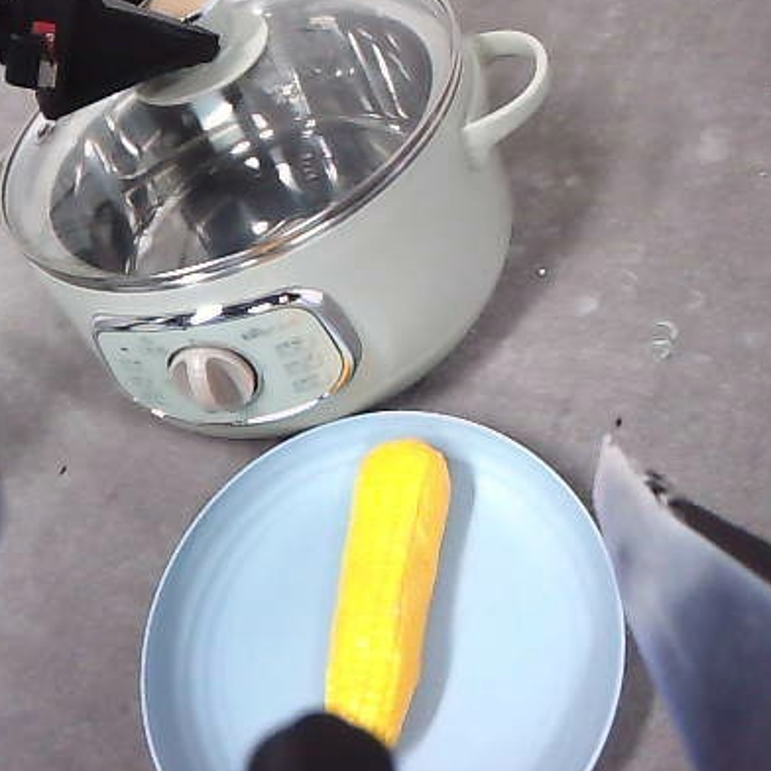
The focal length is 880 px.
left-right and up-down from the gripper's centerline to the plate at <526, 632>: Right 8.7 cm, down 17.3 cm
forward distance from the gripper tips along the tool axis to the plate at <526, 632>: 16.8 cm
